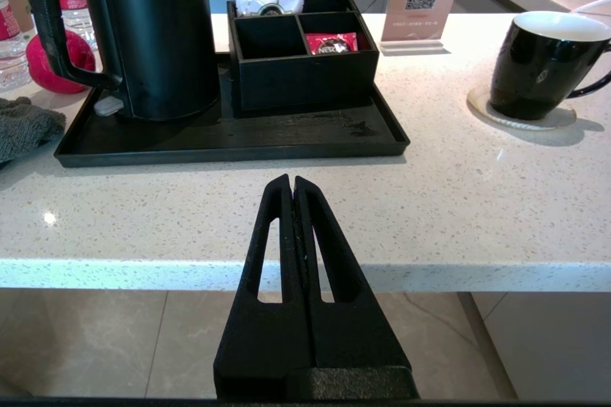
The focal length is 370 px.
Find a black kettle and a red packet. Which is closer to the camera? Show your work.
Black kettle: at (155, 40), depth ≈ 36.4 cm
Red packet: at (323, 43), depth ≈ 47.6 cm
Compare the depths: 36.4 < 47.6
Closer: black kettle
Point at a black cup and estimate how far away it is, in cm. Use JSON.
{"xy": [555, 46], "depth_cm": 37.2}
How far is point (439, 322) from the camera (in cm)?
115.3
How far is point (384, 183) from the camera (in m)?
0.356
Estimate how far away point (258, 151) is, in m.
0.371
